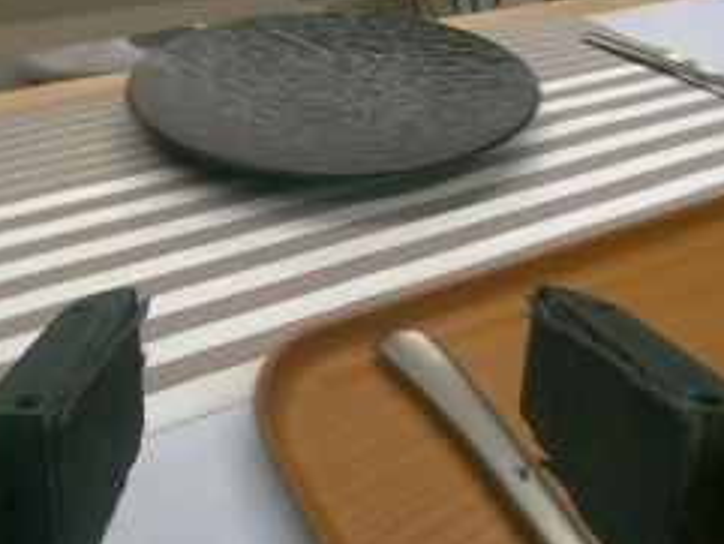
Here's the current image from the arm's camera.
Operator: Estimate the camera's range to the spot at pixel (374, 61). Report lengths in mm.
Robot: 389
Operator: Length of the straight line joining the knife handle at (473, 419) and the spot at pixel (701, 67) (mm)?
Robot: 346
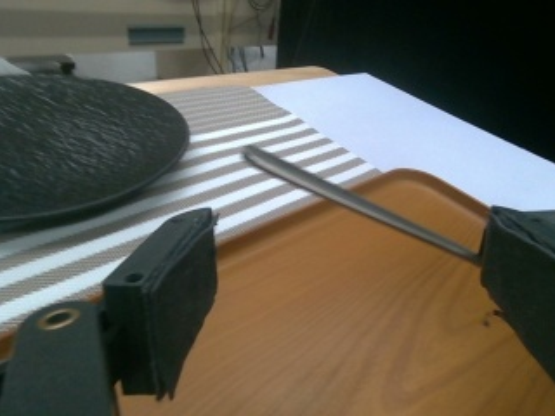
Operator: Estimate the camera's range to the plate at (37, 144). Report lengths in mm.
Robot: 295
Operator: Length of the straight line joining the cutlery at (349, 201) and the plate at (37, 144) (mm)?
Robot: 268
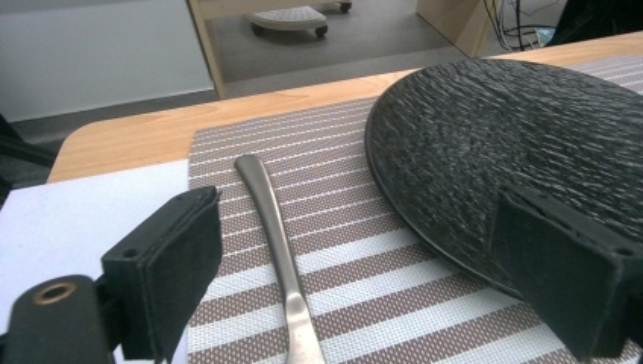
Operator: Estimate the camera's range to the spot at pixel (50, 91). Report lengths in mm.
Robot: 1094
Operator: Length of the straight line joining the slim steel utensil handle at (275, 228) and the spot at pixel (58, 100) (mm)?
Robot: 1325
